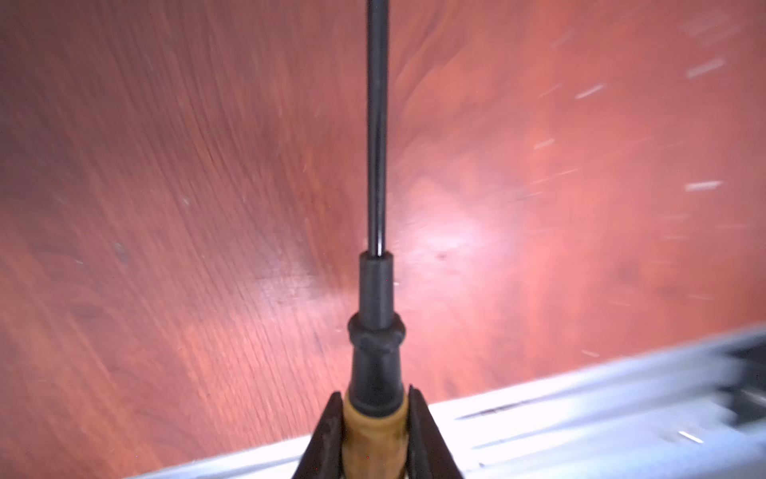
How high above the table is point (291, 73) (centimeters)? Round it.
0 cm
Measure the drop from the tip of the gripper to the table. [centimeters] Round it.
6 cm
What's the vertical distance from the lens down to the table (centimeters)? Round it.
13 cm
